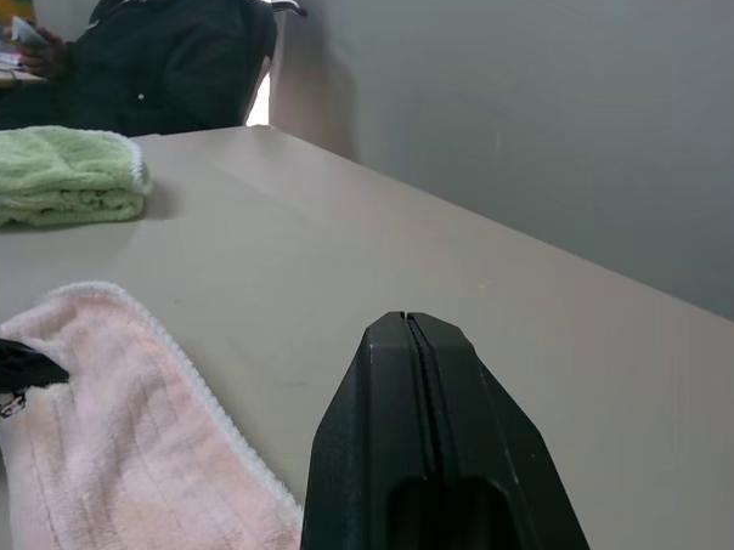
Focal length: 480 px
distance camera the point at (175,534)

It's about 7.6 inches away.

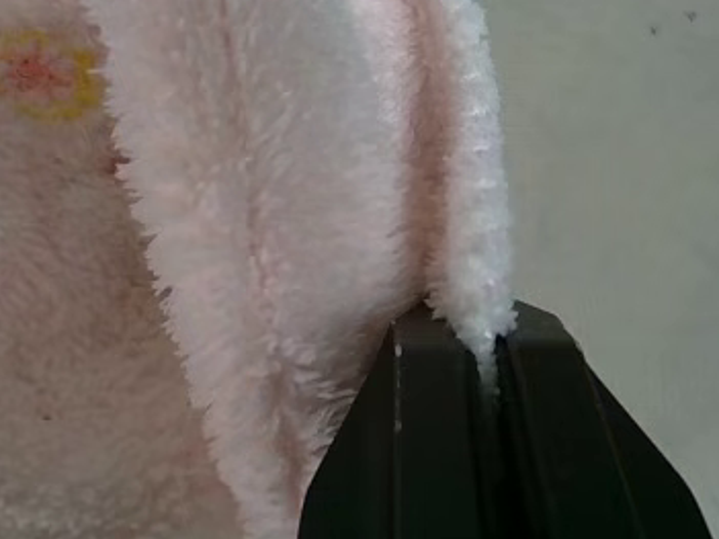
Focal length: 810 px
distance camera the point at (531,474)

It's about 2.7 inches away.

